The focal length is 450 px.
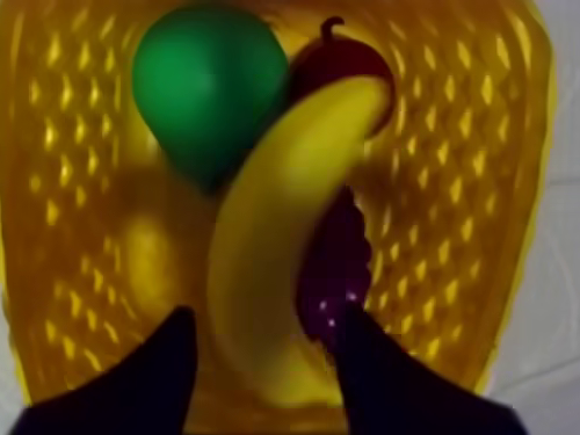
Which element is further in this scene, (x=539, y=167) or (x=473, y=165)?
(x=473, y=165)

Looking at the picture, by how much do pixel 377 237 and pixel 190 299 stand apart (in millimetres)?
105

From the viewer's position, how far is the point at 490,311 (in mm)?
165

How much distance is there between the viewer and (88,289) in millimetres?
175

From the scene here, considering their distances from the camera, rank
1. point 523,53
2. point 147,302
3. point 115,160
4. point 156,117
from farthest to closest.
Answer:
point 147,302 > point 115,160 > point 156,117 > point 523,53

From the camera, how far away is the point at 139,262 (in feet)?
0.74

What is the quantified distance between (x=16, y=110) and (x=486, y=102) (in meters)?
0.17

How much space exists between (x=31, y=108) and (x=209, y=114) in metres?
0.06

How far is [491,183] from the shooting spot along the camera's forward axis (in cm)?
16.6

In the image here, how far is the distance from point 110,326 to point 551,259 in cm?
27.6

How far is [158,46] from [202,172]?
0.192 feet

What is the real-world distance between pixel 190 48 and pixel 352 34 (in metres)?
0.09

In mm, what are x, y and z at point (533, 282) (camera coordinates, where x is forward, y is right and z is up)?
(275, 167, -44)

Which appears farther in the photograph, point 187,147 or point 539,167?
point 187,147

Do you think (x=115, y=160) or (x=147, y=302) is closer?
(x=115, y=160)

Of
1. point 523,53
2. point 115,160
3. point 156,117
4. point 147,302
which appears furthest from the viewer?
point 147,302

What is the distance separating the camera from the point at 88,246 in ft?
0.57

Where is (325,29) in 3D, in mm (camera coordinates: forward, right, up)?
(208, 18, 92)

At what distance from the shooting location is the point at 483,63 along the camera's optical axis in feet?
0.52

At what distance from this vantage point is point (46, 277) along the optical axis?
5.58 inches

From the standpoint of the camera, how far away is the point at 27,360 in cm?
12.7

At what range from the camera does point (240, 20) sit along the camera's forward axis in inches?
6.17

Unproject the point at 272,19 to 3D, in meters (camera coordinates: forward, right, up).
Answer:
(0.203, -0.009, 0.096)
